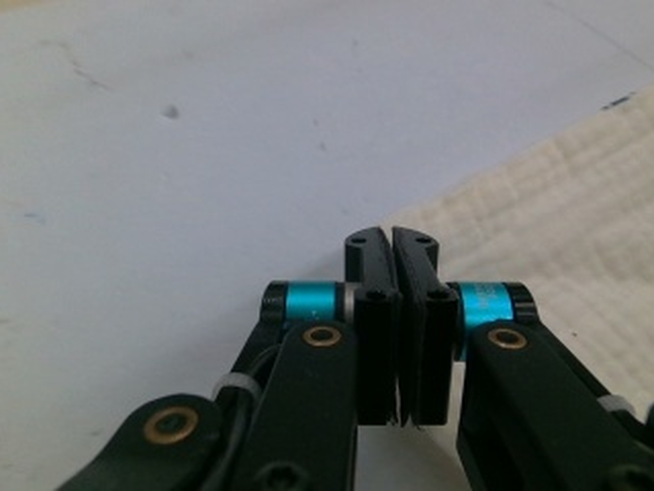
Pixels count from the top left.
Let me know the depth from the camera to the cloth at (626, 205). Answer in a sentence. The cloth at (626, 205) sits 0.155 m from the camera.
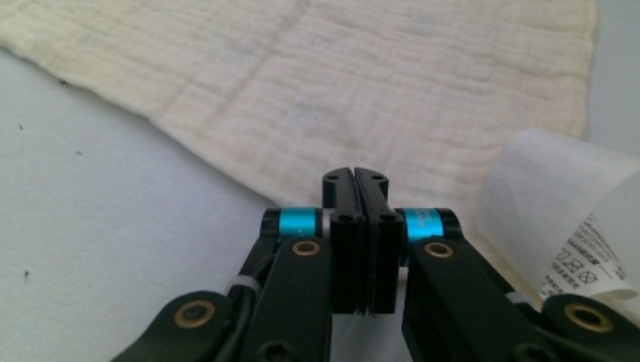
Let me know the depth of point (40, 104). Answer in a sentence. Point (40, 104) sits 0.144 m from the camera.
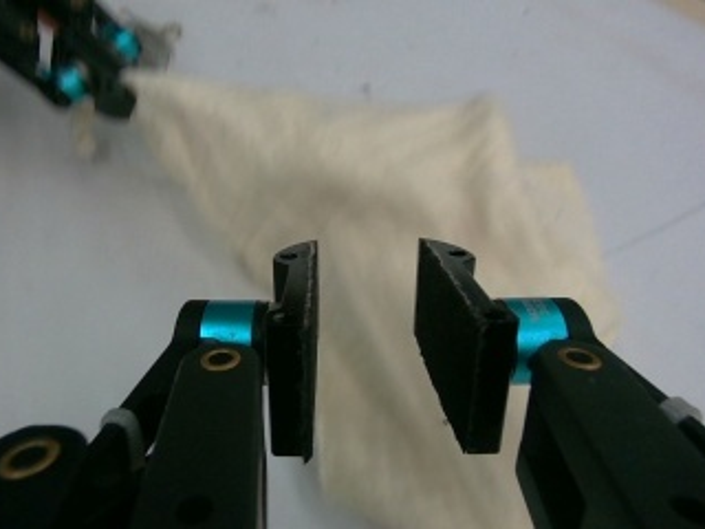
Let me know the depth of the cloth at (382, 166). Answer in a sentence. The cloth at (382, 166) sits 0.259 m from the camera.
